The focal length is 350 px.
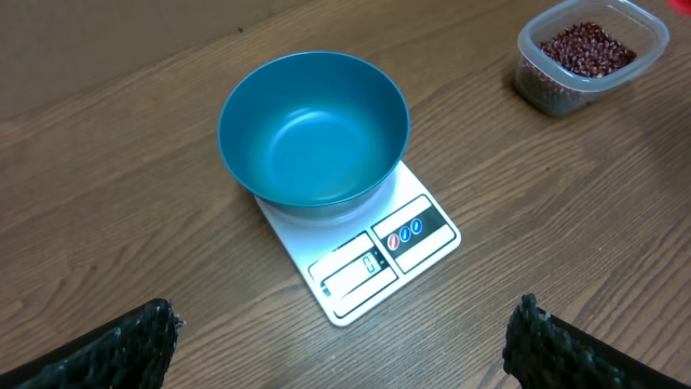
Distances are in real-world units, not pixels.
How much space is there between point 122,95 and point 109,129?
0.185 feet

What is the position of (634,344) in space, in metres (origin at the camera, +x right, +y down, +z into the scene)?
(0.259, 0.134, 0.313)

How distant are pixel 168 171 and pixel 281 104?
6.34 inches

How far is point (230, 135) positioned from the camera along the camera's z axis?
314mm

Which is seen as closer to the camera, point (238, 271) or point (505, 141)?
point (238, 271)

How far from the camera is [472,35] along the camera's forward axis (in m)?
0.51

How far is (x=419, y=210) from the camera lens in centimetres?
35.6

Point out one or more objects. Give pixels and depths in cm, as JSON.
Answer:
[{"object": "white scale", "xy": [376, 254], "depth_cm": 33.6}, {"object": "blue bowl", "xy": [314, 132], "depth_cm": 37.4}]

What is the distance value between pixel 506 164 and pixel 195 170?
1.183ft

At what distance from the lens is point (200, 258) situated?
358 mm

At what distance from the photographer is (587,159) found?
0.40m

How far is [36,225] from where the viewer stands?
379mm

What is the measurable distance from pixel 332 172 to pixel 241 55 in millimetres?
260

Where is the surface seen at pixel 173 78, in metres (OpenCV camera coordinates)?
(-0.238, -0.160, 0.478)

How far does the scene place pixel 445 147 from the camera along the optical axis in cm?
41.6

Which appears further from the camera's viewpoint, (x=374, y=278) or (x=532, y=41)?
(x=532, y=41)

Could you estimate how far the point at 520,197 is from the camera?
1.257 feet
